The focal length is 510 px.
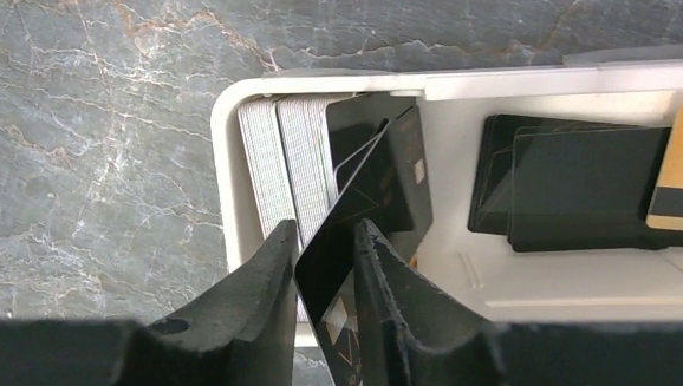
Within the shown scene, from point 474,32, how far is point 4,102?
0.21 meters

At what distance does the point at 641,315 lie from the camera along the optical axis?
0.18 metres

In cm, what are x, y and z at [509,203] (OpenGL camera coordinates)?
(7.3, -0.5, -22.5)

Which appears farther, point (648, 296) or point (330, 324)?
point (648, 296)

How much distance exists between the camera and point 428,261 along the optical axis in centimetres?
23.4

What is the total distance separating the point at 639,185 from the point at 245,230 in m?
0.17

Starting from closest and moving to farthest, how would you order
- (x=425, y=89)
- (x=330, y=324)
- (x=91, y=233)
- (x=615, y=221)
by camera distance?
1. (x=330, y=324)
2. (x=425, y=89)
3. (x=615, y=221)
4. (x=91, y=233)

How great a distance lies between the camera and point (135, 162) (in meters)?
0.24

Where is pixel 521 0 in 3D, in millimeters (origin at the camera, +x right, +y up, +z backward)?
(74, 79, -207)

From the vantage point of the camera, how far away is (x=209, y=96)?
8.89 inches

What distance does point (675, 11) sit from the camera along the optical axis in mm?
206

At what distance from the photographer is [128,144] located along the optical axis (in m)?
0.23

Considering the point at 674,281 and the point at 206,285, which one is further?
the point at 206,285

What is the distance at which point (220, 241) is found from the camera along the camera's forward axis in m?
0.25

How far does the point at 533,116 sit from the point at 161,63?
162 millimetres

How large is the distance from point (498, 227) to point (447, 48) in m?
0.08

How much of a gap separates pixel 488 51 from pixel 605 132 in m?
0.06

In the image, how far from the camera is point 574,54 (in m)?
0.21

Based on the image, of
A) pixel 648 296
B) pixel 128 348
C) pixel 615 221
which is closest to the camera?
pixel 128 348

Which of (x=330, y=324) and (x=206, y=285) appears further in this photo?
(x=206, y=285)

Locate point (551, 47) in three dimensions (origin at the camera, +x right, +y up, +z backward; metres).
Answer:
(0.088, 0.061, -0.213)

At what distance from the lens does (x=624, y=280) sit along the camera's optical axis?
0.679 ft

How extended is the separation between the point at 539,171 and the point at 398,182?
0.09 metres
